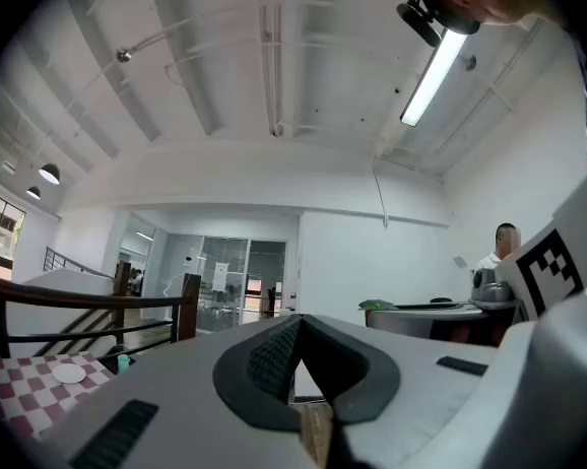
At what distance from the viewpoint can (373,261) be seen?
1573 millimetres

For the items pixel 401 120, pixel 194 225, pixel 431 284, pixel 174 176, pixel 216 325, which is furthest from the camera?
pixel 194 225

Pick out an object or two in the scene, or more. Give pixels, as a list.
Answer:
- plate (69, 373)

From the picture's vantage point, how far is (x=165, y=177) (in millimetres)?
1910

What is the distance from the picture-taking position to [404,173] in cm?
203.8

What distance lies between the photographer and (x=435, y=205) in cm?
185.2

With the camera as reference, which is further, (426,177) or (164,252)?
(164,252)

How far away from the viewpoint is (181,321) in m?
1.258

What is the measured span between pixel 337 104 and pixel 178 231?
4.425m

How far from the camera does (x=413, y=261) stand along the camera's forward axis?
1586 mm

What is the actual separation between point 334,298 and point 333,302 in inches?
1.29

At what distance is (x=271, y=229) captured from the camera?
11.928 feet

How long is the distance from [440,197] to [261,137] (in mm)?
3118

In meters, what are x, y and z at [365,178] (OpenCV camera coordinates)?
(0.968, -0.781, 1.910)

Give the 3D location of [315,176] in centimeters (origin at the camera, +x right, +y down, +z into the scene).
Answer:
(27.4, -75.0, 188.4)

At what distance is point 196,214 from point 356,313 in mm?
4033

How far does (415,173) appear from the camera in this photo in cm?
207.7

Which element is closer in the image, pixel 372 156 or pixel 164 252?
pixel 372 156
